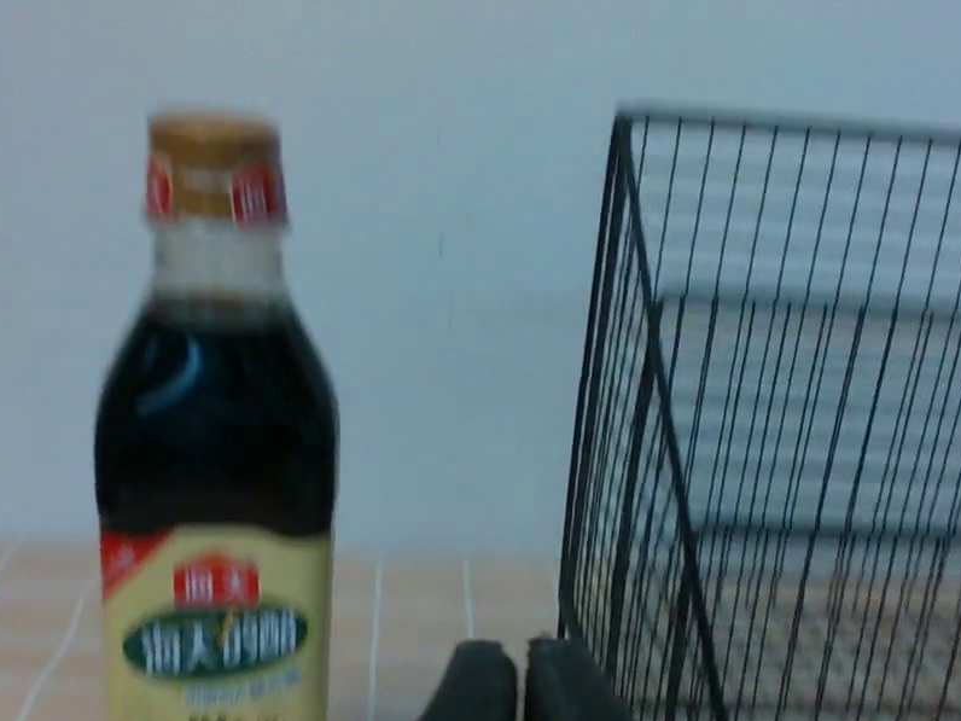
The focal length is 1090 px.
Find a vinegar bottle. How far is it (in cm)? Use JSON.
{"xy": [219, 412], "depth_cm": 26.7}
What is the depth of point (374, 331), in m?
0.565
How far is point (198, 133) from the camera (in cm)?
25.6
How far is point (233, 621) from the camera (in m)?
0.291
